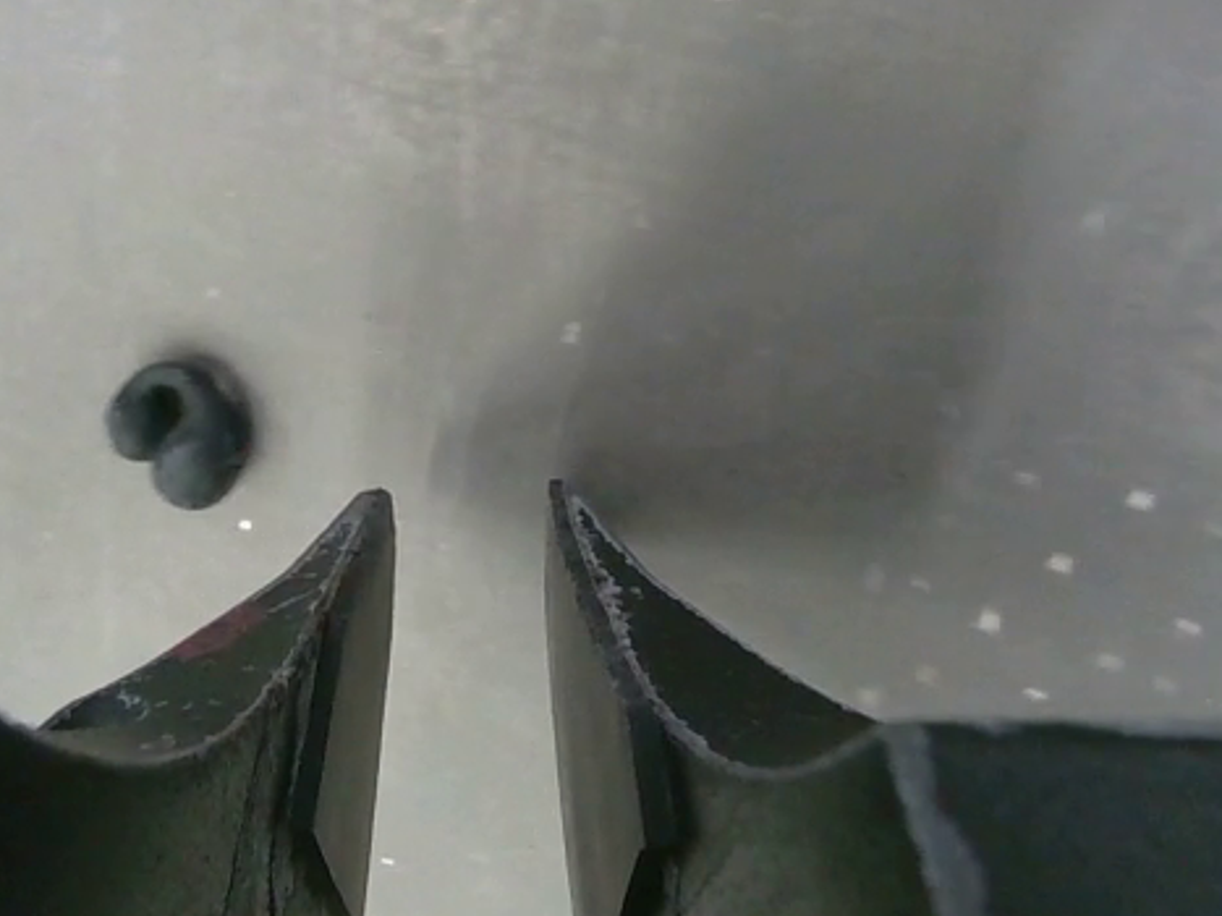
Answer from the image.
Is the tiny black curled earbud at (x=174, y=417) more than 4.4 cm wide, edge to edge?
No.

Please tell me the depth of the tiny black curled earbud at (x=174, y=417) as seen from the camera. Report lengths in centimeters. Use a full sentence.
The depth of the tiny black curled earbud at (x=174, y=417) is 17.2 cm.

